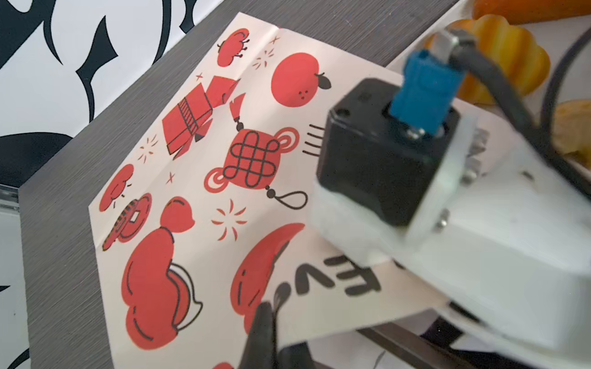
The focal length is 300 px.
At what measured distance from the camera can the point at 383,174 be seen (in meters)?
0.086

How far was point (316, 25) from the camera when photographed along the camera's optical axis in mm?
357

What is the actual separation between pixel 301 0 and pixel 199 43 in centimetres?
15.8

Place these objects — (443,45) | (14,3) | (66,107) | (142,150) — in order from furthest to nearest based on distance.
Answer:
(66,107) → (14,3) → (142,150) → (443,45)

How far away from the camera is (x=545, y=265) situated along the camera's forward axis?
0.271 feet

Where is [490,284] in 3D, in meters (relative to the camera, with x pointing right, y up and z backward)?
(0.050, -0.023, -0.085)

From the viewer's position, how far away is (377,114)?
90 mm

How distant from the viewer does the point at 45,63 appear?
0.393 meters

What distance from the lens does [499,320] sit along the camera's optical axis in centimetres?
8.4

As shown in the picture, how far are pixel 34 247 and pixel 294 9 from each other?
1.616ft

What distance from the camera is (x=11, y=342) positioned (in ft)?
1.420

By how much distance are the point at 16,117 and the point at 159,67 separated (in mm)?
234

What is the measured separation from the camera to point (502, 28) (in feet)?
0.774

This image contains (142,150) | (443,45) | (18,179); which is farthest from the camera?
(18,179)

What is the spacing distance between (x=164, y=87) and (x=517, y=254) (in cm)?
44.7

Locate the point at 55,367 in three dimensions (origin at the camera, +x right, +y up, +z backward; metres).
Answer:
(-0.287, -0.202, -0.364)

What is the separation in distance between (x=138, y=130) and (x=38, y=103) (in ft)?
0.565

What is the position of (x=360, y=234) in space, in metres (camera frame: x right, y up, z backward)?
(0.019, -0.014, -0.096)

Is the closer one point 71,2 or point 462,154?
point 462,154

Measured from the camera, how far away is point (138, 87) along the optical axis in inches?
17.45

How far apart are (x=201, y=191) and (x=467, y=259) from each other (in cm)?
15.0

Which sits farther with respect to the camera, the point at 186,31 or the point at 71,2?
the point at 186,31
